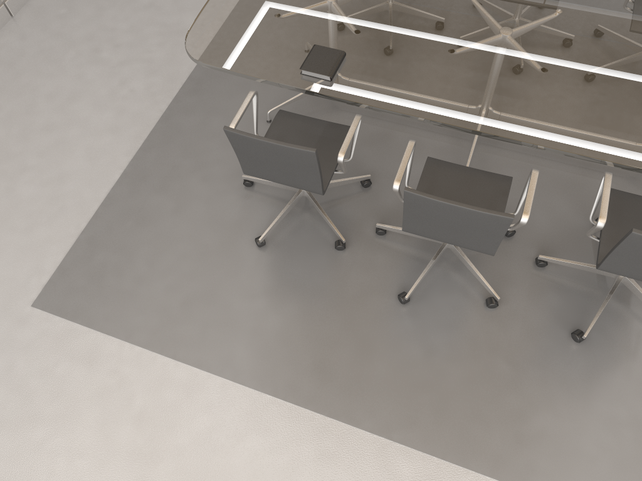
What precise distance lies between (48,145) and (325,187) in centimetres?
192

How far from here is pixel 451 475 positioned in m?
2.35

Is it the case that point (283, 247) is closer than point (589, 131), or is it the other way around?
point (589, 131)

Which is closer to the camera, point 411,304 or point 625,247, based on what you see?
point 625,247

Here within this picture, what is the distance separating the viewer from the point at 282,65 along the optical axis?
2.65 meters

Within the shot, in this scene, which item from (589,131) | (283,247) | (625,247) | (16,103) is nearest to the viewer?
(625,247)

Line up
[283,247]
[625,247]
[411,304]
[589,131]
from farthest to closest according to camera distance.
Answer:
1. [283,247]
2. [411,304]
3. [589,131]
4. [625,247]

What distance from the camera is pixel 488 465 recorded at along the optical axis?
2.36m

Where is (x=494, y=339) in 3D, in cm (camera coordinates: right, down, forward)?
(83, 47, 264)

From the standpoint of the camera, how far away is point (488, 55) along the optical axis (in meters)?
2.61

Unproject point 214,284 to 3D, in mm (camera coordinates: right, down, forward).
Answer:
(-553, 229, 2876)

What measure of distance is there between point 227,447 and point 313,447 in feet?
1.25

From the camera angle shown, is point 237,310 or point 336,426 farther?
point 237,310

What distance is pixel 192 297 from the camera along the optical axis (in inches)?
112

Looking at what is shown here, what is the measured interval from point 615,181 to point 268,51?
200 centimetres

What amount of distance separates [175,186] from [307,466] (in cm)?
171

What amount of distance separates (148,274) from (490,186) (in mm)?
1781

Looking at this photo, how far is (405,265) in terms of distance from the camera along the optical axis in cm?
287

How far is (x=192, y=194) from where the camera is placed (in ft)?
10.4

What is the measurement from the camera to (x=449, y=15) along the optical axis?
2766 mm

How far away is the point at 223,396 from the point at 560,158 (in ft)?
7.40

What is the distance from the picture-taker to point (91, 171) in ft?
10.9

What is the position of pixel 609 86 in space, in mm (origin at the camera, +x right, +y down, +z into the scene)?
(1280, -682, 2464)
